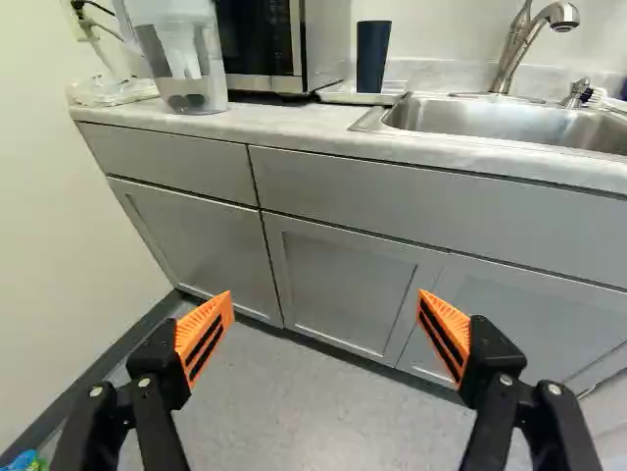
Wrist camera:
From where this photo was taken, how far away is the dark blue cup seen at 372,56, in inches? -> 24.0 in.
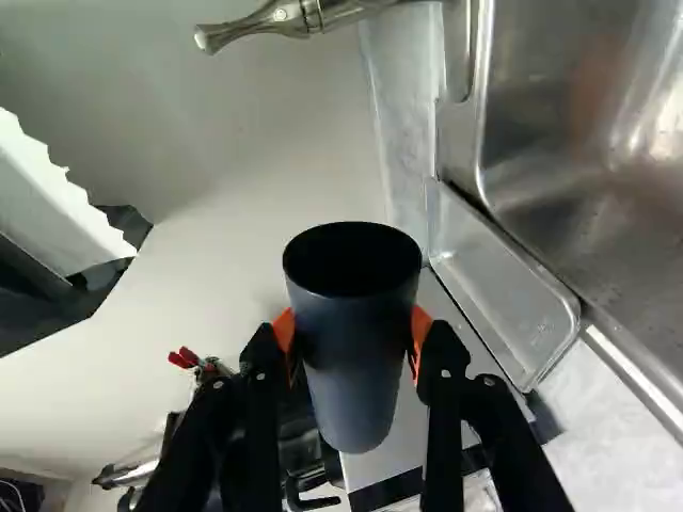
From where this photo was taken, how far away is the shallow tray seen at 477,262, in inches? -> 17.4 in.
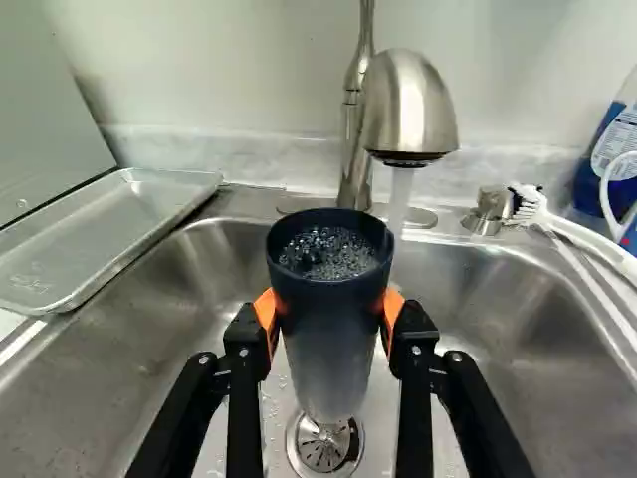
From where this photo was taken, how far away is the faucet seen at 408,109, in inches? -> 4.6 in.
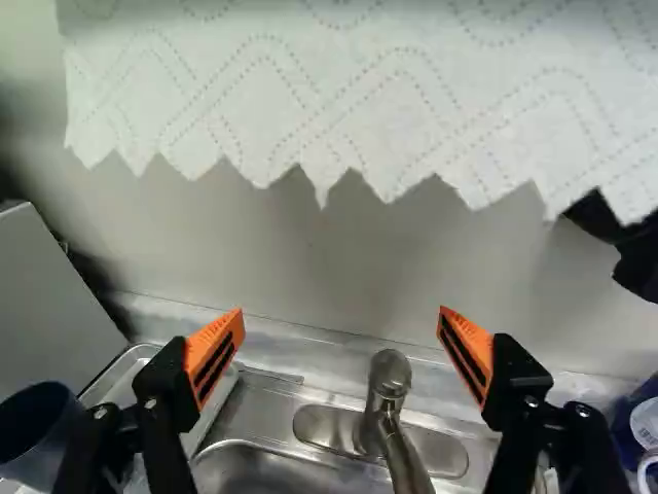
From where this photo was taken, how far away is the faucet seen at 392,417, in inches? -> 10.8 in.
